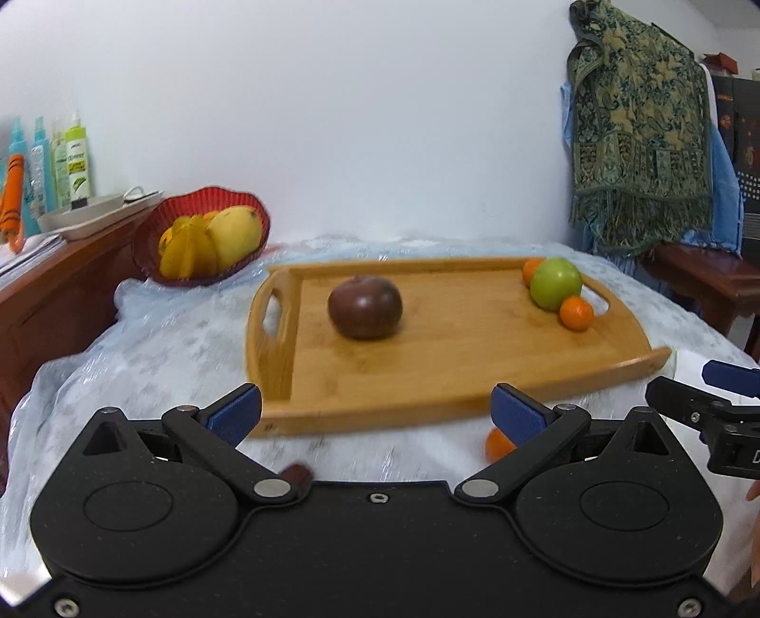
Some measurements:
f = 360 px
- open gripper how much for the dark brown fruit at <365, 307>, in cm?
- About 6.4 centimeters across.
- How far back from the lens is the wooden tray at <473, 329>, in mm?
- 327 millimeters from the camera.
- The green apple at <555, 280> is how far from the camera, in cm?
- 33.6 centimeters or so.
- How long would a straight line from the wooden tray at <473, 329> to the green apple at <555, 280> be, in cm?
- approx 10.6 centimeters
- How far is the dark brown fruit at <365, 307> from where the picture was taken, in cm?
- About 29.2 centimeters from the camera.
